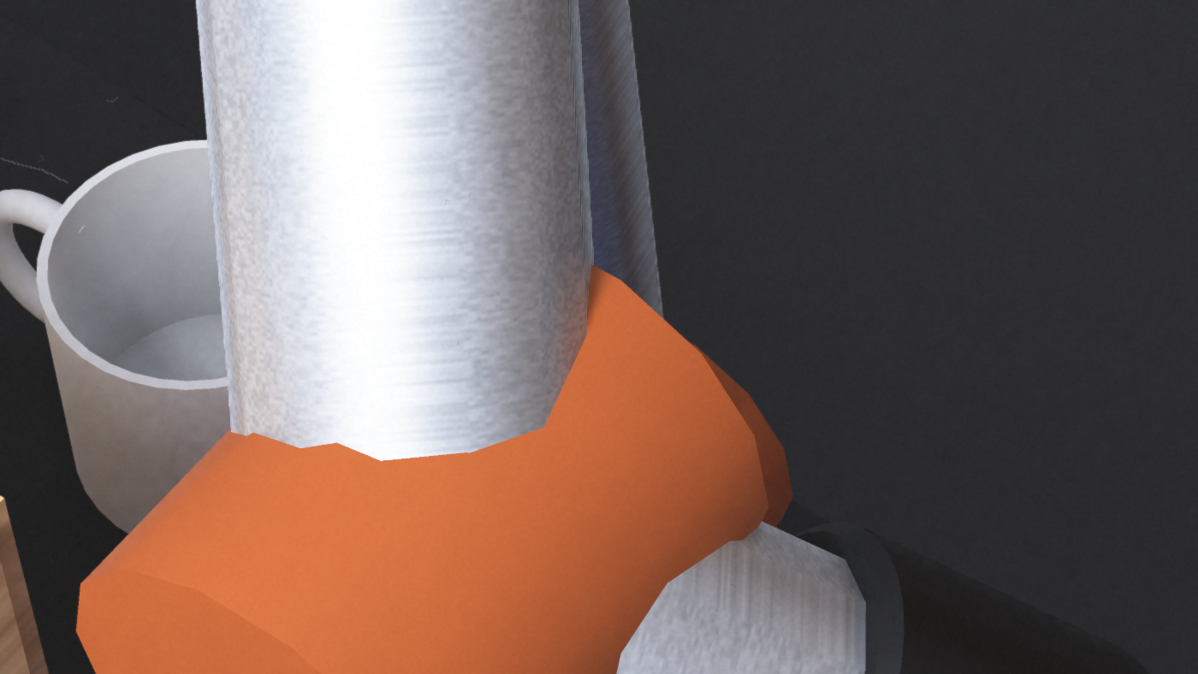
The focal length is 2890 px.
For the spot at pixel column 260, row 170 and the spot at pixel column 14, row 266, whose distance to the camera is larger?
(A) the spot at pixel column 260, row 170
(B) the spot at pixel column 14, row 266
(B) the spot at pixel column 14, row 266
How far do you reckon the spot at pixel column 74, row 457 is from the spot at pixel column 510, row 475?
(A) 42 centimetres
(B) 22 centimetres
(A) 42 centimetres
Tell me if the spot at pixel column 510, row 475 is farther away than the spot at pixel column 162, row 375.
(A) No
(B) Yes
(A) No
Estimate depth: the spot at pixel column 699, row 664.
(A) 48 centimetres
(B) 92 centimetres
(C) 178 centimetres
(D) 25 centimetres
(A) 48 centimetres
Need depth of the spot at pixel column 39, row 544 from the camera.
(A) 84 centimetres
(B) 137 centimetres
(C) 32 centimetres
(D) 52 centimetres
(A) 84 centimetres
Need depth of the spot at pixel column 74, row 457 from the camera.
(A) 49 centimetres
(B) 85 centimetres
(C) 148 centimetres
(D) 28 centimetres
(B) 85 centimetres
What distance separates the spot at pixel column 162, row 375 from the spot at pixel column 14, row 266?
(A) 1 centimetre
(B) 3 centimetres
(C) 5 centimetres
(C) 5 centimetres
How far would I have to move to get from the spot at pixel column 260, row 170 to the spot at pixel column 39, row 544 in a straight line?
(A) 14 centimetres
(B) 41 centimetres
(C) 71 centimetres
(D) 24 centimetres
(B) 41 centimetres
